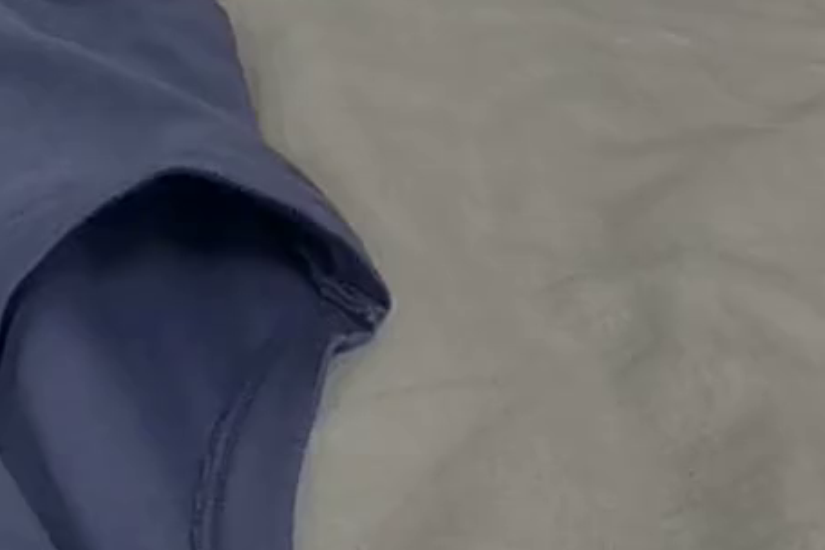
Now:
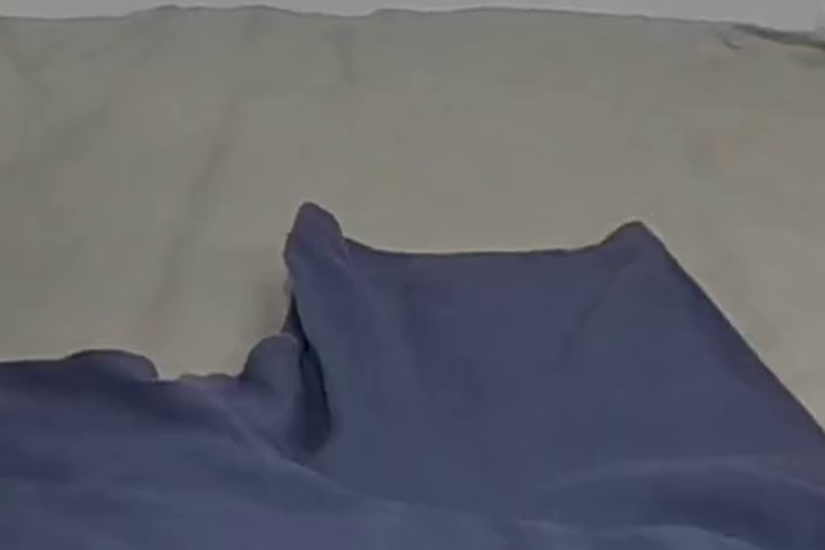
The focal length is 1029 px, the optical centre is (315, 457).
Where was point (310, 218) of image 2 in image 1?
out of view
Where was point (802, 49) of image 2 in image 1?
out of view
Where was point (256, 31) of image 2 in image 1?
out of view
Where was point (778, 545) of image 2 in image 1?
out of view
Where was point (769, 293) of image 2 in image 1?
out of view
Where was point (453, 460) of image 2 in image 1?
out of view
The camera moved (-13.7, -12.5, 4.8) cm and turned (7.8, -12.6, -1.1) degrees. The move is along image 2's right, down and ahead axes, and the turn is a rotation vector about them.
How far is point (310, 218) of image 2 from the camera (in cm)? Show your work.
Same point in image 1: out of view, so can't triangulate
Depth by eye ~ 38.7 cm
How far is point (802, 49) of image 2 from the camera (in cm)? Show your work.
Same point in image 1: out of view, so can't triangulate
Depth by eye ~ 83.6 cm
